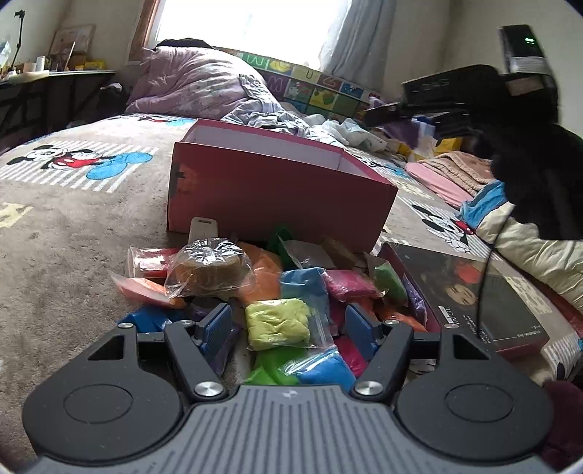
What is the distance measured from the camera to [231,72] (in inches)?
44.76

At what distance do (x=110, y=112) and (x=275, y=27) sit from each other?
46.03 inches

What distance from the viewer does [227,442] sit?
0.135 ft

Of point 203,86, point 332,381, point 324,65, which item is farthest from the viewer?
point 324,65

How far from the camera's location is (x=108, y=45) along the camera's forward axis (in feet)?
3.799

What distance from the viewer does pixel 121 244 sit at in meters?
0.248

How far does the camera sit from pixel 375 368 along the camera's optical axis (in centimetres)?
6.8

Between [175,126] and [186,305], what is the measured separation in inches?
33.29

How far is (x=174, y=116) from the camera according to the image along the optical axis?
1.029 metres

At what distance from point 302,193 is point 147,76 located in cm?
126.1

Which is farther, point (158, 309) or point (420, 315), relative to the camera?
point (420, 315)

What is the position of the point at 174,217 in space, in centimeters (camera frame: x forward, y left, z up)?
(28.9, 12.9, 2.9)

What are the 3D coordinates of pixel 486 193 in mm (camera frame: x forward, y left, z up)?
(764, -693, 175)

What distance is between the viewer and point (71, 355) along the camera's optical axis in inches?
5.28

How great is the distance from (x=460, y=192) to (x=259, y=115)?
0.892 meters

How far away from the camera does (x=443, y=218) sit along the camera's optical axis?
70.7cm

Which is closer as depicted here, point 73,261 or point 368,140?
point 73,261
